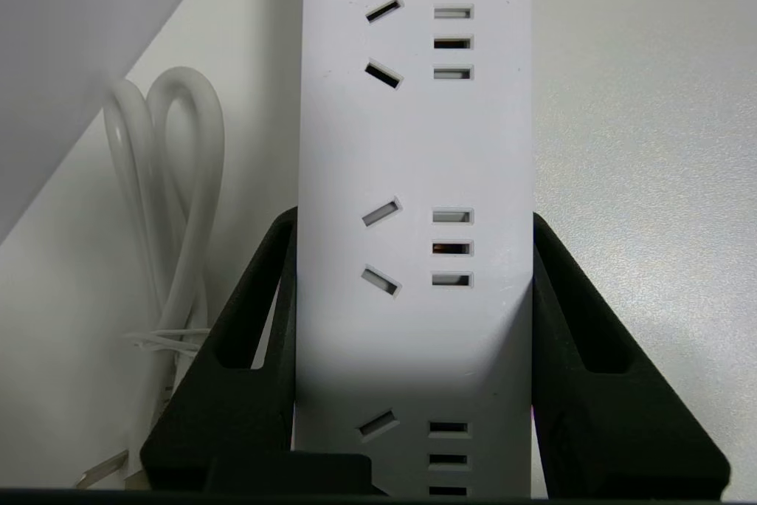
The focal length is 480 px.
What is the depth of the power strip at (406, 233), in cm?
10.5
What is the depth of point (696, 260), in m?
0.144
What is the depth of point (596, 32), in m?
0.153
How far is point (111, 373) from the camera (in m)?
0.161
